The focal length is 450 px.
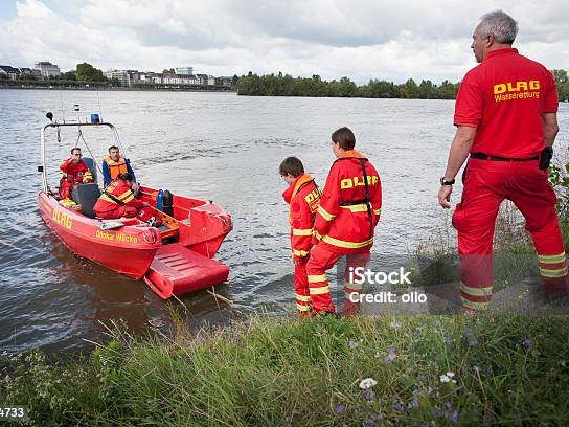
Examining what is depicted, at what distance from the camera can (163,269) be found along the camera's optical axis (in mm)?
6297

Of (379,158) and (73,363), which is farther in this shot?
(379,158)

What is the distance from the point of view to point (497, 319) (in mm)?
2422

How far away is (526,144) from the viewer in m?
3.01

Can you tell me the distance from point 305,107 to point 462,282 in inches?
2125

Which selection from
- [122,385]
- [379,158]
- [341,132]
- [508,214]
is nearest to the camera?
[122,385]

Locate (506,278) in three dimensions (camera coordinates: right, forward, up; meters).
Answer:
(2.08, 4.24, -0.61)

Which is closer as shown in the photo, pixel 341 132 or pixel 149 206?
pixel 341 132

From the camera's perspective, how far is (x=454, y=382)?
5.80 ft

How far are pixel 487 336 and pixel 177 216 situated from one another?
6010mm

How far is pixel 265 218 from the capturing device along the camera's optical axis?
9.93 meters

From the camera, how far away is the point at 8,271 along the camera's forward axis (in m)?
7.11

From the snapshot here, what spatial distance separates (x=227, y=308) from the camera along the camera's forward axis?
232 inches

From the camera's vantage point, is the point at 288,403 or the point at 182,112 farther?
the point at 182,112

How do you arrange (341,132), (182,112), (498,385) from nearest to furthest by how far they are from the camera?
(498,385) < (341,132) < (182,112)

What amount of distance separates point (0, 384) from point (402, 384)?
9.04ft

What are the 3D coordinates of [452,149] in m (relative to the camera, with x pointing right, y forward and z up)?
(1.12, 3.02, 0.43)

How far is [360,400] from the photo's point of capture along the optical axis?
2.09 meters

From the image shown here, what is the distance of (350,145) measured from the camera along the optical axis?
12.0ft

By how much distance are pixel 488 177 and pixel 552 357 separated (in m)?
1.40

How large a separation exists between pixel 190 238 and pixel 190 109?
46408mm

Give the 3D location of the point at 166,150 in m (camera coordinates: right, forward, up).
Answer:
(-5.29, 20.20, 2.84)

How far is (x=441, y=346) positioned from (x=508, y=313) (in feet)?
1.86
